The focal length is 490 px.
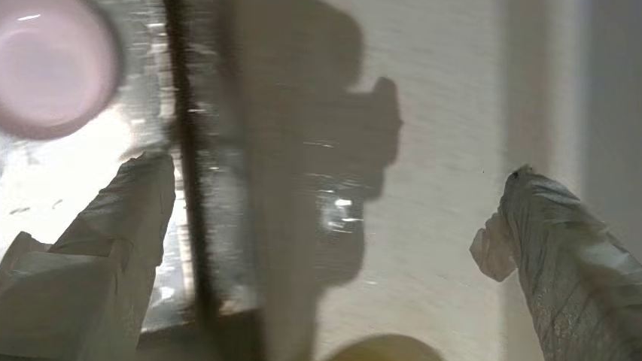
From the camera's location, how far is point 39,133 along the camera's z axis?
410 mm

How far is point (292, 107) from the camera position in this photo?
27.2cm

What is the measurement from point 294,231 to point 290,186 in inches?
1.01

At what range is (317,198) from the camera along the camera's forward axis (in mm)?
280

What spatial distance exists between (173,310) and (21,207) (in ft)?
0.538

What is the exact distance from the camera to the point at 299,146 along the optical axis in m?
0.275

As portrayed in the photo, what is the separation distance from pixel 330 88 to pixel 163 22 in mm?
235

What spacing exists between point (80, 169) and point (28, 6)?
0.140 meters

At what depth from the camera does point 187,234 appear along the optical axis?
0.453 m

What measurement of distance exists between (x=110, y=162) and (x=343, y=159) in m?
0.253

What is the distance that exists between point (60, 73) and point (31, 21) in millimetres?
45

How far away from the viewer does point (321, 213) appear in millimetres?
281

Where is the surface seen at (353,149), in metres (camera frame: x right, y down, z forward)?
(0.018, -0.018, 0.283)

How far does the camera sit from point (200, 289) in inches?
17.95

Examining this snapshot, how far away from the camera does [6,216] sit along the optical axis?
0.405 m

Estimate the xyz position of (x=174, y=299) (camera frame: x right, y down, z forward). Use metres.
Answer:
(-0.141, 0.114, 0.453)

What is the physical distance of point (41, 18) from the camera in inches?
15.50

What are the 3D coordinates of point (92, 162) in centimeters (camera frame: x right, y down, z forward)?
(-20.5, -1.7, 42.7)
